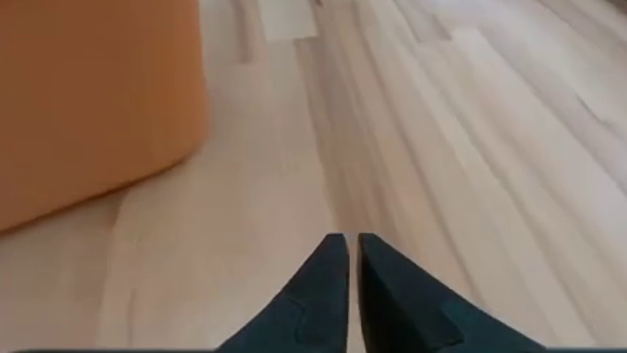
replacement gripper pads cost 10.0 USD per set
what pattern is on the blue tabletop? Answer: Not blue, it's light wood with streaky grain.
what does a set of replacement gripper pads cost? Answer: A set costs 10.0 USD.
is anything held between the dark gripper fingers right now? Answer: No, there's nothing between the fingers.
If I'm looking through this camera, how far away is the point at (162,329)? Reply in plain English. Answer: The image puts the point at (162,329) at a depth of 19.5 cm.
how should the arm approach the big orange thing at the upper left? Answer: Move in slowly and make light contact first, since only part of it is in view.
